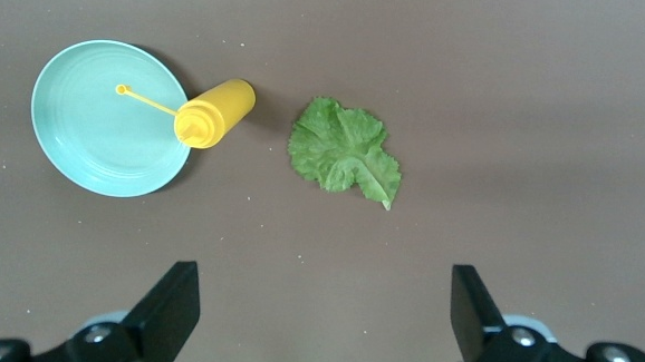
### A curtain drawn across the picture starting from the left side would cover which first, the lettuce leaf or the yellow squeeze bottle at x=217, y=115?
The yellow squeeze bottle

### Which direction, left or right, would you tug the yellow squeeze bottle at x=217, y=115 to get it nearer the middle of the image?
Right

